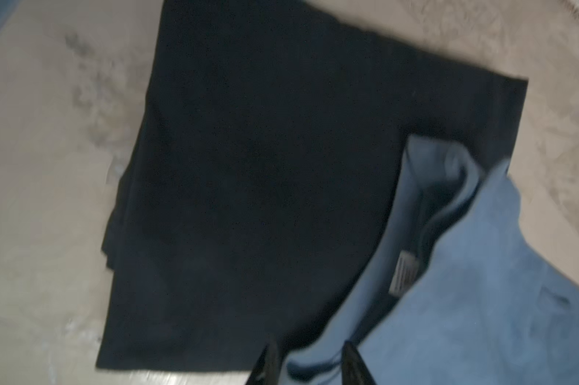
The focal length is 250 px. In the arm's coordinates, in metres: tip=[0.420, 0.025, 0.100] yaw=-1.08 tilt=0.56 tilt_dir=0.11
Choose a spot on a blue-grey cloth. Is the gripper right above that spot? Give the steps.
Blue-grey cloth: pixel (495, 353)
Where the gripper would land: (285, 305)
Gap right in the picture ~ 0.162 m
Gap up in the picture ~ -0.046 m
Picture right, in the arm's axes = (cos(yaw), sin(yaw)) = (cos(-1.08), sin(-1.08)) = (0.471, -0.882)
Picture up, in the arm's axes = (-sin(yaw), cos(yaw)) = (0.882, 0.471)
Move = gap right * picture right + gap up * picture up = 0.162 * (0.471, -0.882) + (-0.046) * (0.882, 0.471) = (0.036, -0.165) m
New position = tip + move = (0.420, 0.025) + (0.036, -0.165) = (0.456, -0.140) m
Length of the move = sqrt(0.036**2 + (-0.165)**2) = 0.169 m
Lined up (within 0.02 m)? 0.169 >= 0.02, so no
